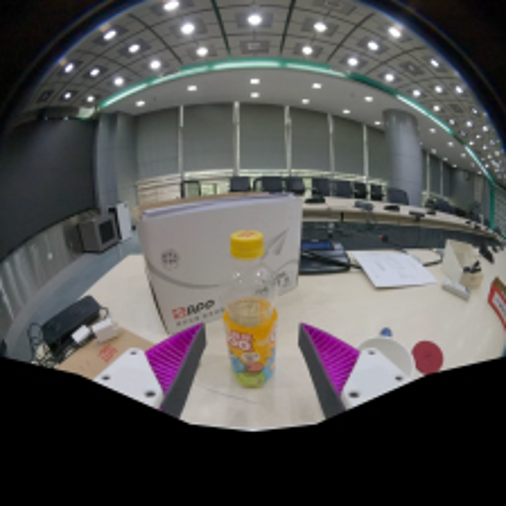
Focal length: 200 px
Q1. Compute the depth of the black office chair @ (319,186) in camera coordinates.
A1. 4.883 m

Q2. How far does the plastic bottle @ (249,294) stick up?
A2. 0.212 m

